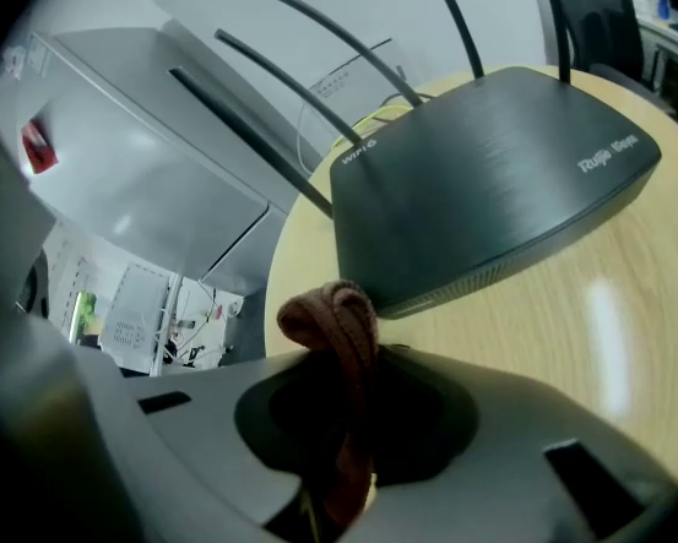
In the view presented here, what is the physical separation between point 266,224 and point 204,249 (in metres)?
0.250

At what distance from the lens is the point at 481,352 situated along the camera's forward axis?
8.4 cm

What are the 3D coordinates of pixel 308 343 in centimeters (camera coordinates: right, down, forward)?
(-1.7, 3.9, 9.8)

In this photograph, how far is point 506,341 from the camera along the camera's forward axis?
7.6cm

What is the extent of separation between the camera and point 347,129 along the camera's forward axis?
0.163 meters

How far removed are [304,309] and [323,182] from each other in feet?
0.777

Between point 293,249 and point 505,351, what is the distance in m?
0.242

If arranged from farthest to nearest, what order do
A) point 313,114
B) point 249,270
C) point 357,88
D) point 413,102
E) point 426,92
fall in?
point 249,270 > point 313,114 > point 357,88 > point 426,92 > point 413,102

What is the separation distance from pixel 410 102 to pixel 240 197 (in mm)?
419

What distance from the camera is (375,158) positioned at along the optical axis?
0.480ft

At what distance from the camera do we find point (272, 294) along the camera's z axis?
244 mm

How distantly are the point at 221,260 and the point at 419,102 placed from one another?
2.269 feet

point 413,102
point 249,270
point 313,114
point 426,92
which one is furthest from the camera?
point 249,270

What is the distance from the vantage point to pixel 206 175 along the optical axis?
1.126ft

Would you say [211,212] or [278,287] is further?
[211,212]

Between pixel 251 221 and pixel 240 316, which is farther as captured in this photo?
pixel 240 316

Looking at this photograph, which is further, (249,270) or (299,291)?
(249,270)

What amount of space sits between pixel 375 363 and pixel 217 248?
24.64 inches

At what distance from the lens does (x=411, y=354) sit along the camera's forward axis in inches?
3.29

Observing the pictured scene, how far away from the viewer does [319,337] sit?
0.095 m

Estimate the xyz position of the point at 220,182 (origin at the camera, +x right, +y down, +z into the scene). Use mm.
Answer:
(-280, -197, 364)

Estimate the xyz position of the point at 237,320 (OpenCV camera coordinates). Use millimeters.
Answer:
(-464, 227, 798)

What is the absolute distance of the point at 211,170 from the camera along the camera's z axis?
338 millimetres
